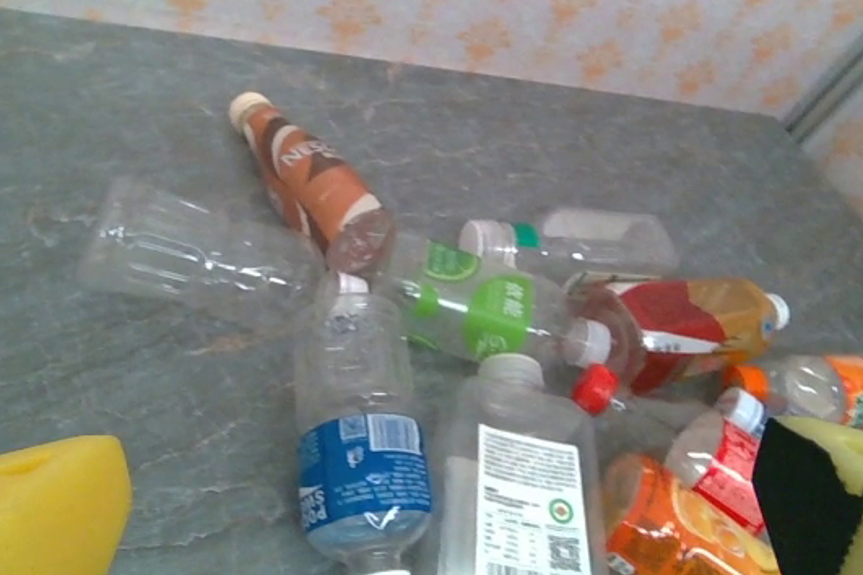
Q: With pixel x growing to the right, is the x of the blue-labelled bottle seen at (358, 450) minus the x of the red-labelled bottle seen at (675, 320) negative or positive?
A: negative
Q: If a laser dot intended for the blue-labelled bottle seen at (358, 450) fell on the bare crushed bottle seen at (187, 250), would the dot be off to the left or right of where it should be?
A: left
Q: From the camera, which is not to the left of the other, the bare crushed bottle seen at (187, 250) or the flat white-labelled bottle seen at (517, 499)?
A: the flat white-labelled bottle
